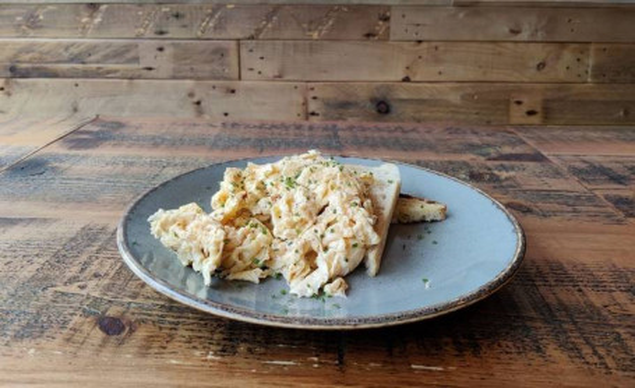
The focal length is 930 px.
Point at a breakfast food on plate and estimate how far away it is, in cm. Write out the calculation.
Pixel: (288, 224)
Edge pixels: (157, 237), (416, 212)
Span in pixels = √((416 - 157)² + (237 - 212)²) = 260 px
Physical span ≈ 15.9 cm
Depth = focal length · physical span / span in pixels = 930 · 15.9 / 260 = 56.9 cm
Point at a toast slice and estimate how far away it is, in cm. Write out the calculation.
Pixel: (381, 208)
Edge pixels: (374, 275), (385, 163)
Span in pixels = √((385 - 374)² + (275 - 163)²) = 113 px
Physical span ≈ 7.7 cm
Depth = focal length · physical span / span in pixels = 930 · 7.7 / 113 = 63.4 cm
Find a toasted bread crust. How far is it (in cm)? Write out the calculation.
Pixel: (417, 210)
Edge pixels: (395, 210), (447, 211)
Span in pixels = √((447 - 395)² + (211 - 210)²) = 52 px
Physical span ≈ 3.5 cm
Depth = focal length · physical span / span in pixels = 930 · 3.5 / 52 = 62.6 cm
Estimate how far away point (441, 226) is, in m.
0.616
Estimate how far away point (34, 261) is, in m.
0.580
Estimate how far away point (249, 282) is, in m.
0.538
